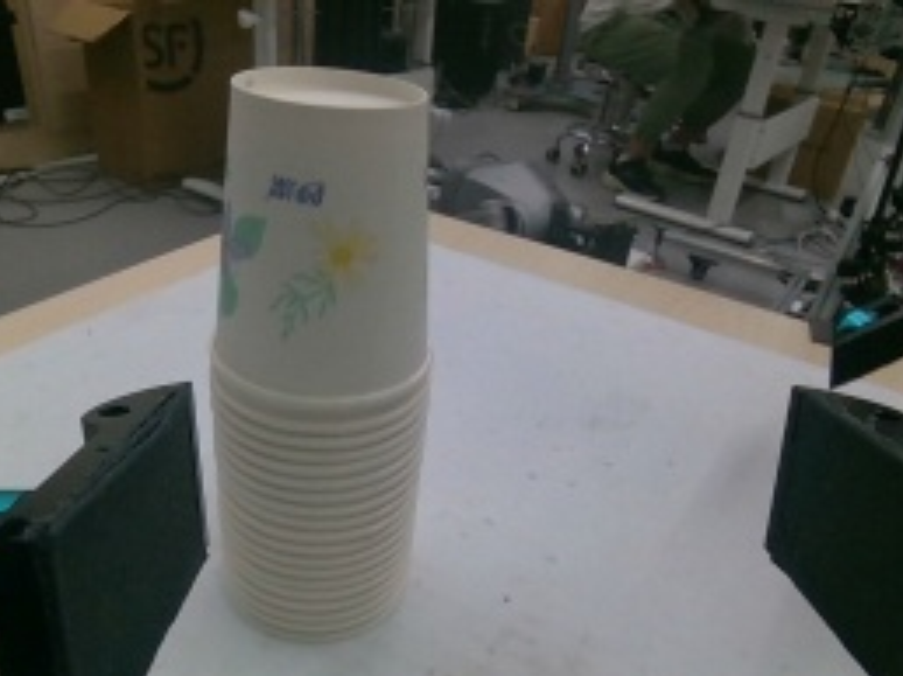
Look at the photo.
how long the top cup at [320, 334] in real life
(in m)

approximately 0.089 meters

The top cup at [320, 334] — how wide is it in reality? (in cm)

approximately 5.5 centimeters

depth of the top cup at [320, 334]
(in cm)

approximately 21.1 centimeters

